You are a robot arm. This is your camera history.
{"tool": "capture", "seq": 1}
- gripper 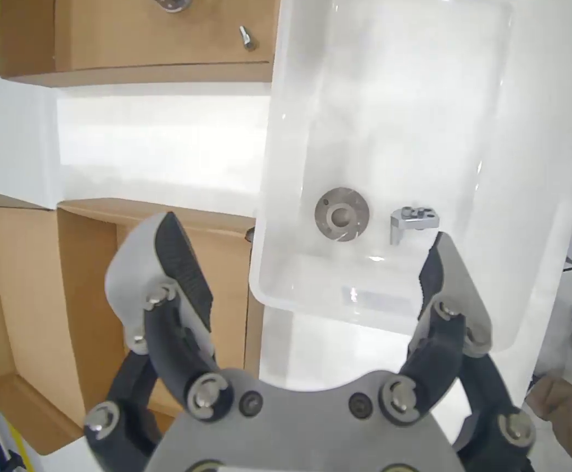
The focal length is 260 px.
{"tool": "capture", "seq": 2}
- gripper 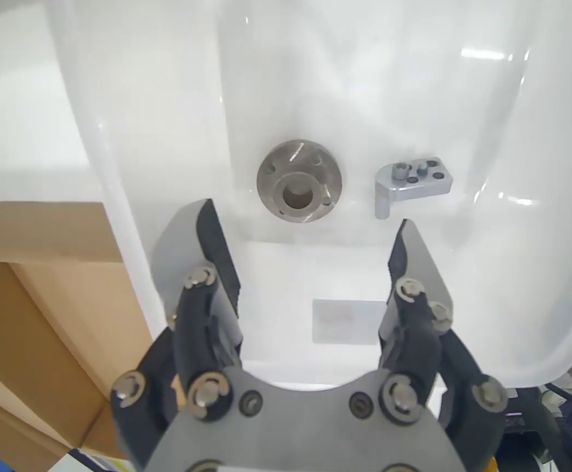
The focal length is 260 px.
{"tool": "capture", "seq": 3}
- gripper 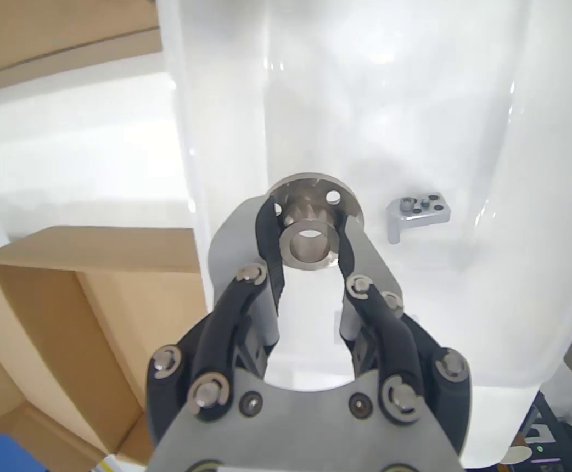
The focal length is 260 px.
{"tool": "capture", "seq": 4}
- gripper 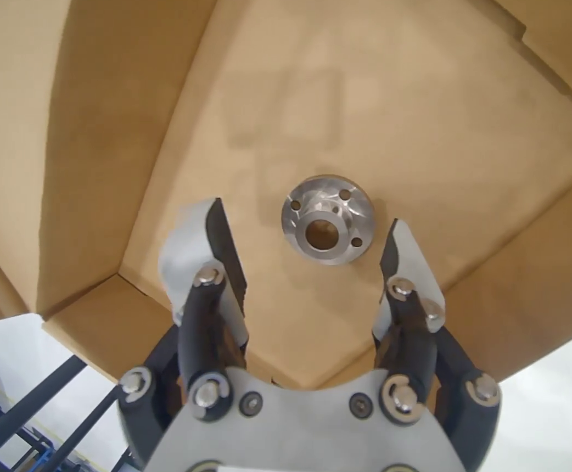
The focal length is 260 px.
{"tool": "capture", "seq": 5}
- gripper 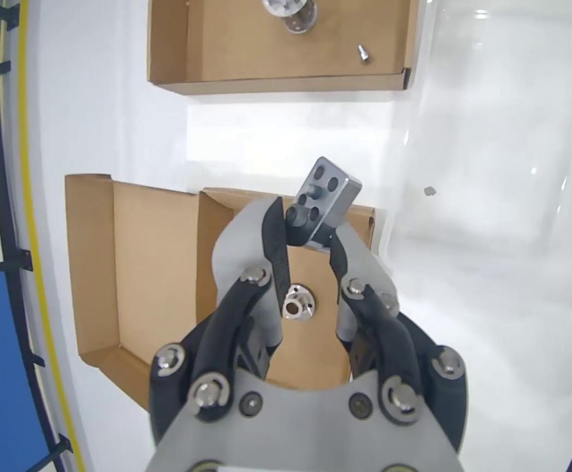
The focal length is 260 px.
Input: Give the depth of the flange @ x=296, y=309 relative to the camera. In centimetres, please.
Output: approx. 38.2 cm
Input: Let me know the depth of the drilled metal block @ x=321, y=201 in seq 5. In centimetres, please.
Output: approx. 12.5 cm
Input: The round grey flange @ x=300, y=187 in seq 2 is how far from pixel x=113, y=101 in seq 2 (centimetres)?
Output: approx. 12.4 cm
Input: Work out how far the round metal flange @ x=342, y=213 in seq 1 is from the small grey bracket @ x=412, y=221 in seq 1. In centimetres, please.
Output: approx. 6.5 cm
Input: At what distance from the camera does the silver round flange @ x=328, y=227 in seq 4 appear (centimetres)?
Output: approx. 15.1 cm
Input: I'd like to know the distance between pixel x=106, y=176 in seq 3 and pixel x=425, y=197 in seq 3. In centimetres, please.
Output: approx. 26.2 cm
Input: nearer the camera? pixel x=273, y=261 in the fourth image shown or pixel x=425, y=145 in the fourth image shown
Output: pixel x=425, y=145 in the fourth image shown
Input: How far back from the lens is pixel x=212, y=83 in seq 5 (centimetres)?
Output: approx. 31.1 cm
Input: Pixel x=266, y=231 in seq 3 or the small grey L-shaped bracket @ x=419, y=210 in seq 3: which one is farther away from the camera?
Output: the small grey L-shaped bracket @ x=419, y=210 in seq 3
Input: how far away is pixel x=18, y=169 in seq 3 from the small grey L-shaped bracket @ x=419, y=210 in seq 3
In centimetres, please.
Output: approx. 35.4 cm
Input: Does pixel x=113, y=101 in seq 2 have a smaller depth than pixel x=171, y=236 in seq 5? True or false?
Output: true
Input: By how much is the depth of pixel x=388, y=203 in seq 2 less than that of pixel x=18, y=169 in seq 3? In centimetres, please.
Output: 7.0 cm
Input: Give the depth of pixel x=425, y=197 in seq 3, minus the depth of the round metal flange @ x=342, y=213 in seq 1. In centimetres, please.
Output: -7.7 cm
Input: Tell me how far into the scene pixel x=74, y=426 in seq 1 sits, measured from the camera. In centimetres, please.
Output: approx. 34.0 cm
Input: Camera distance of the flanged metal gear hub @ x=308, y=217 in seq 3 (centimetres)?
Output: approx. 12.9 cm
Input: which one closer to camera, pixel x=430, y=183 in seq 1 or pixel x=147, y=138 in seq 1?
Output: pixel x=430, y=183 in seq 1
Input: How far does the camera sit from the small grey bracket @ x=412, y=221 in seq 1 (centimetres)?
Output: approx. 23.4 cm
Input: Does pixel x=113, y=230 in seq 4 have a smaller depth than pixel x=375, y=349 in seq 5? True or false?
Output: false
